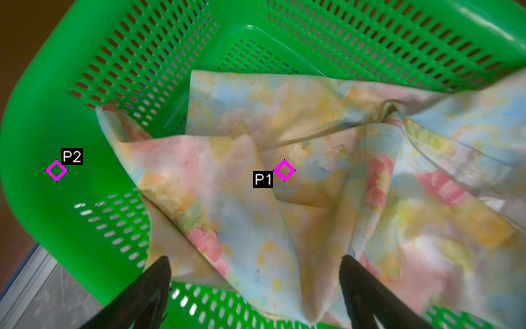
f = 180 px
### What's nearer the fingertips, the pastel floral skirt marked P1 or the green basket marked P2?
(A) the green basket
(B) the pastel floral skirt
(B)

